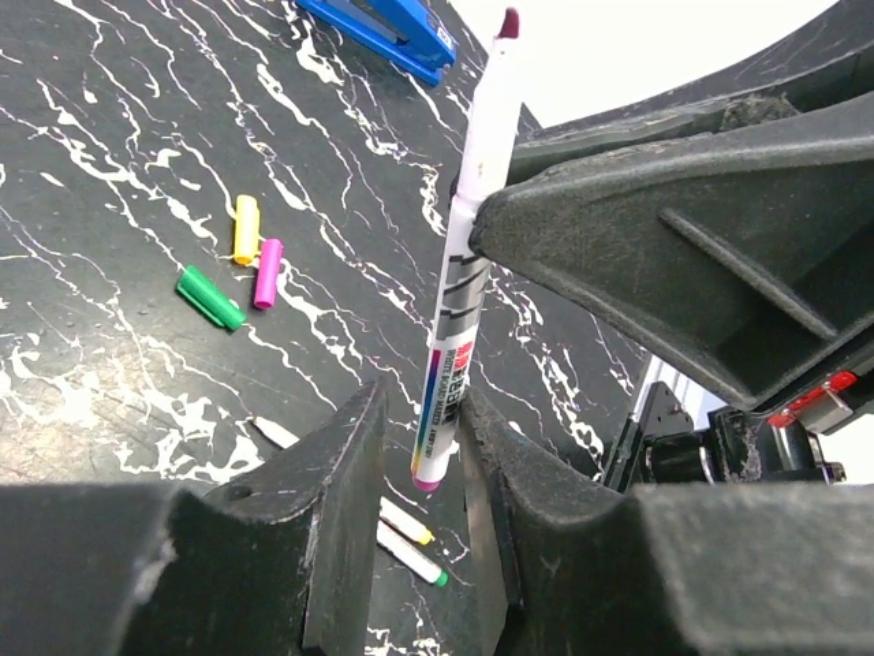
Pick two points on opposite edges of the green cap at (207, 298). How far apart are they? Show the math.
True size ≈ 4.0 cm
Edges: (182, 275), (238, 327)
Apparent size = sqrt((238 - 182)^2 + (327 - 275)^2) = 76 px
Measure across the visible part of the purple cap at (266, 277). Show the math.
True size ≈ 4.4 cm
Edges: (262, 309), (273, 239)
Apparent size = sqrt((273 - 262)^2 + (309 - 239)^2) = 71 px
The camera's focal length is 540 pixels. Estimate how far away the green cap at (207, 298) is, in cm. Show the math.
Distance = focal length * true size / apparent size = 540 * 4.0 / 76 = 28.4 cm
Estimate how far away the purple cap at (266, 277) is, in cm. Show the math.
Distance = focal length * true size / apparent size = 540 * 4.4 / 71 = 33.5 cm
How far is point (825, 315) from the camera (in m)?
0.113
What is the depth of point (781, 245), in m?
0.110
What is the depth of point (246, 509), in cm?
6.7
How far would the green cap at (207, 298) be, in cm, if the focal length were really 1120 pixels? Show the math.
Distance = focal length * true size / apparent size = 1120 * 4.0 / 76 = 58.9 cm
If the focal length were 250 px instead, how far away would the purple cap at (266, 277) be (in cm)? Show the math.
Distance = focal length * true size / apparent size = 250 * 4.4 / 71 = 15.5 cm
